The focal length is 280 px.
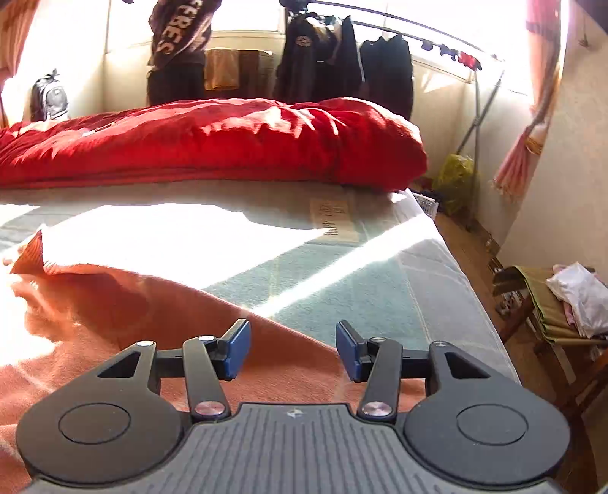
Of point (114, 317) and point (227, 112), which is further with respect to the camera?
point (227, 112)

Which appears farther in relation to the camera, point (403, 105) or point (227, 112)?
point (403, 105)

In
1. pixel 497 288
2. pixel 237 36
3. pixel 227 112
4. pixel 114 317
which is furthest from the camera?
pixel 237 36

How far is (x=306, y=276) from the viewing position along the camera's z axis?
1.269 ft

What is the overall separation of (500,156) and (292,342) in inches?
75.51

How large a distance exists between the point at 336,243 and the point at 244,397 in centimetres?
29.5

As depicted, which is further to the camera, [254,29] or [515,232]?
[254,29]

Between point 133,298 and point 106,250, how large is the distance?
0.578 ft

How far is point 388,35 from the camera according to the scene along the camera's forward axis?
1.53 meters

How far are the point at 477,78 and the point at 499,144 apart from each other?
63.6 cm

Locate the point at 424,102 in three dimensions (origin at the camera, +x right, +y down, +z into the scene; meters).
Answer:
(1.077, -1.328, 1.909)

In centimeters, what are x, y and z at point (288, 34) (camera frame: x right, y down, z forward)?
(-3.1, -110.2, 104.5)

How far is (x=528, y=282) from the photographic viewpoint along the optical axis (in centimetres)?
62.1

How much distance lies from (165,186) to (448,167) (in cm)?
201.4

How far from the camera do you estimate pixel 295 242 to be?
0.45m

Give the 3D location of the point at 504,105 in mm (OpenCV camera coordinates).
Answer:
(1401, -1043, 1289)

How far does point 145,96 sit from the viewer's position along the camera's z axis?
1864 millimetres

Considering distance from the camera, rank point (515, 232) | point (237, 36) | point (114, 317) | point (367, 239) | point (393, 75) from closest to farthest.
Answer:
point (114, 317), point (367, 239), point (515, 232), point (393, 75), point (237, 36)

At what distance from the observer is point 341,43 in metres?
1.09

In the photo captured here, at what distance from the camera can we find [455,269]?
18.68 inches

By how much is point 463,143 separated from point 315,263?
6.971ft

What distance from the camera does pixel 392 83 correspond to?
1403 mm

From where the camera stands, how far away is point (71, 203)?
1.617ft
